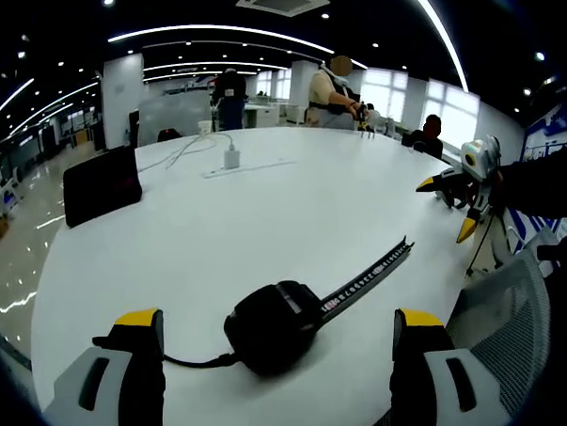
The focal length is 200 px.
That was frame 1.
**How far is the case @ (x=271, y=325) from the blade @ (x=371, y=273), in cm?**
19 centimeters

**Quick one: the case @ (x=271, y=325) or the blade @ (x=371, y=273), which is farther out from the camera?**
the blade

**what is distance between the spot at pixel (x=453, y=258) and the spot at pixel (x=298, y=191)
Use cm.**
40 centimeters

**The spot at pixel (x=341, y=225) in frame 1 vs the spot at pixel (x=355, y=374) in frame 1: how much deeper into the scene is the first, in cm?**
23 centimeters

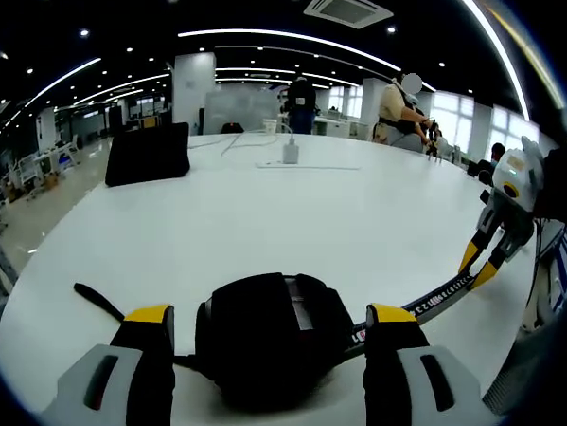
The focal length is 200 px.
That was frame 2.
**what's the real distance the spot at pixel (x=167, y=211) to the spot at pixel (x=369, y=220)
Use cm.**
34 centimeters

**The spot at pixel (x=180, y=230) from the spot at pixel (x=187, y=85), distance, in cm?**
532 centimeters

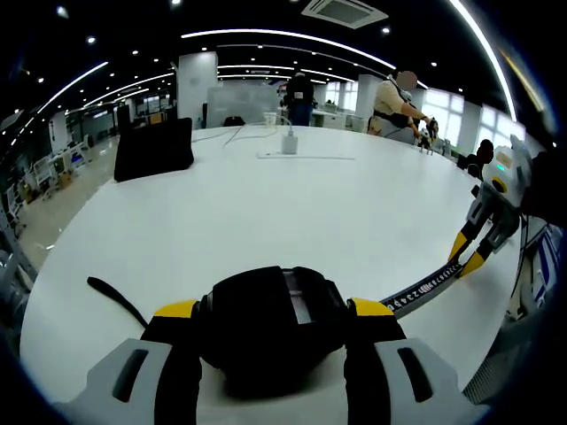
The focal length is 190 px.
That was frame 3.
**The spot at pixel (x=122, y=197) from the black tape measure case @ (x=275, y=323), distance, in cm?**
42 centimeters

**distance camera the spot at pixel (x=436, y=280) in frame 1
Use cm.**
26 centimeters

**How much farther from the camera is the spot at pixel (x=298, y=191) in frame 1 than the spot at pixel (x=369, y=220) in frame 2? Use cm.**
16 centimeters

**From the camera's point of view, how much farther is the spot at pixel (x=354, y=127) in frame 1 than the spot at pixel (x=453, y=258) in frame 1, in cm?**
134 centimeters

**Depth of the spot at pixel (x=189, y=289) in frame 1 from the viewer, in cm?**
23 centimeters

